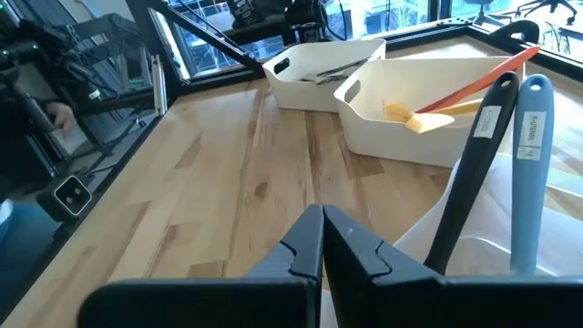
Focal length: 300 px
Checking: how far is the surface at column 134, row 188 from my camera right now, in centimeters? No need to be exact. The surface at column 134, row 188 sits about 44 centimeters away.
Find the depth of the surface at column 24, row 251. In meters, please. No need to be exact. 0.36 meters.
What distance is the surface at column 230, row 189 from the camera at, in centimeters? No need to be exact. Somewhere near 39 centimeters.
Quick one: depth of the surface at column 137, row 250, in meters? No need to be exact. Close to 0.33 meters.
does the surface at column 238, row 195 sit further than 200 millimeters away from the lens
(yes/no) yes
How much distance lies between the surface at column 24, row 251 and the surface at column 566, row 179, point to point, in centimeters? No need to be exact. It comes to 61 centimeters.
